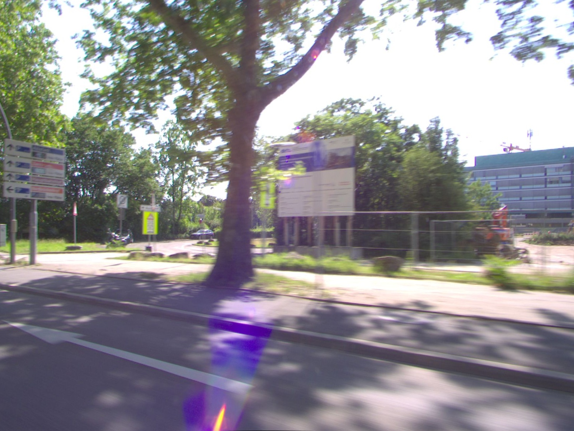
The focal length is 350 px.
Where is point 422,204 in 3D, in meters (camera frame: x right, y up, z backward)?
(7.64, 0.62, -20.47)

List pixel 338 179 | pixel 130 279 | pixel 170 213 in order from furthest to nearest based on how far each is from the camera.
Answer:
pixel 170 213, pixel 338 179, pixel 130 279

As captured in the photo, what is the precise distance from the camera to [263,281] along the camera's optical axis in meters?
8.40

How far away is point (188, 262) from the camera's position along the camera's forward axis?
13510 mm

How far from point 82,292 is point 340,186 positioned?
48.5 ft

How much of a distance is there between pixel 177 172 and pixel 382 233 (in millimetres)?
42195

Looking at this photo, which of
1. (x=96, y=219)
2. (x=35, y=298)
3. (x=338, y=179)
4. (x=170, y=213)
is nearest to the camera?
(x=35, y=298)

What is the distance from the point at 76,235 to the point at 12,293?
27.0m

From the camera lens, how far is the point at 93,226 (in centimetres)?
3292

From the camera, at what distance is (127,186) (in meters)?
43.9

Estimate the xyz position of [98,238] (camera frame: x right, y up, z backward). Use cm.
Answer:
(-1842, -216, -3347)

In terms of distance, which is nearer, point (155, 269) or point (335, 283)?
point (335, 283)

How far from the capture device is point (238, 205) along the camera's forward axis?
8.65 metres

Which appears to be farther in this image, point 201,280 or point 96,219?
point 96,219

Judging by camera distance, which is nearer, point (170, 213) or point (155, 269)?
point (155, 269)

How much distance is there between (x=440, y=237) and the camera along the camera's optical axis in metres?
21.5

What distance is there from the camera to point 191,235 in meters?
54.8

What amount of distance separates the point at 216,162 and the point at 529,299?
8.78 m

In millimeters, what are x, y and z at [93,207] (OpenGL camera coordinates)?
(-19163, 807, -33846)

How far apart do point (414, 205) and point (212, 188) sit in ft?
45.7

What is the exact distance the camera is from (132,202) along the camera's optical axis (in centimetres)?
3913

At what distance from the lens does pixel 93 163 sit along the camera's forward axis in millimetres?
36038

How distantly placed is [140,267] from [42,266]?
3777mm
